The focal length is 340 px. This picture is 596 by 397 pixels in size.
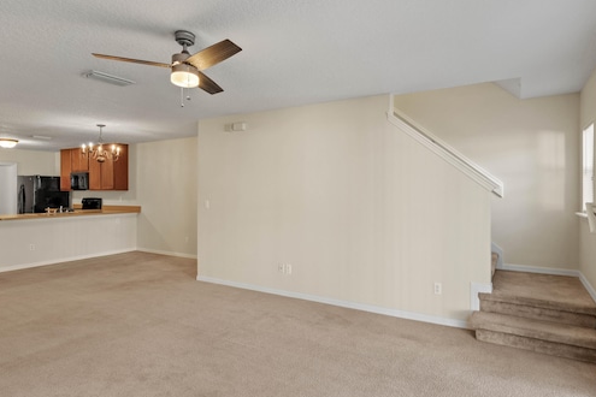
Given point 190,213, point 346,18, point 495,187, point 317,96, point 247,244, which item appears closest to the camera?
point 346,18

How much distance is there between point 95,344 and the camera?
3359 millimetres

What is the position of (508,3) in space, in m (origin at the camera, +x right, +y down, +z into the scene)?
(1.32, -1.23, 2.00)

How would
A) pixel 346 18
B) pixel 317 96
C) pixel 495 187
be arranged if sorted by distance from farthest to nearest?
pixel 317 96
pixel 495 187
pixel 346 18

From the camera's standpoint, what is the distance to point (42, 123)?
5984 mm

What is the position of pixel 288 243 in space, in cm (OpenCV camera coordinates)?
(-12, 63, 480)

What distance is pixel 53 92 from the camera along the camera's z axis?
4168mm

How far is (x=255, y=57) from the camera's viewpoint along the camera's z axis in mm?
2977

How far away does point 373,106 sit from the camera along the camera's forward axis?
4111mm

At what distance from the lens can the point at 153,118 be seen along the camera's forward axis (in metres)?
5.57

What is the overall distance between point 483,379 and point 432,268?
1.34m

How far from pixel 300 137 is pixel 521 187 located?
123 inches

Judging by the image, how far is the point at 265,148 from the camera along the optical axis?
500 centimetres

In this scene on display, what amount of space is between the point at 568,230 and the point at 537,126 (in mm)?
1403

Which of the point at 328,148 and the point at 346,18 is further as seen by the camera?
the point at 328,148

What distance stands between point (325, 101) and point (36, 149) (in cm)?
875

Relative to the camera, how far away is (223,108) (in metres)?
4.90

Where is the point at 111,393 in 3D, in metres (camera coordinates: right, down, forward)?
(-1.33, 1.40, 2.56)

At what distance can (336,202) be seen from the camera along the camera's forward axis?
441cm

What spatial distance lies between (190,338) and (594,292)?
13.3 feet

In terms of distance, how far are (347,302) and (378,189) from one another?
1.51 metres

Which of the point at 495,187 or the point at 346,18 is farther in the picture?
the point at 495,187

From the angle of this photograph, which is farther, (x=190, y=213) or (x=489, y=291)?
(x=190, y=213)
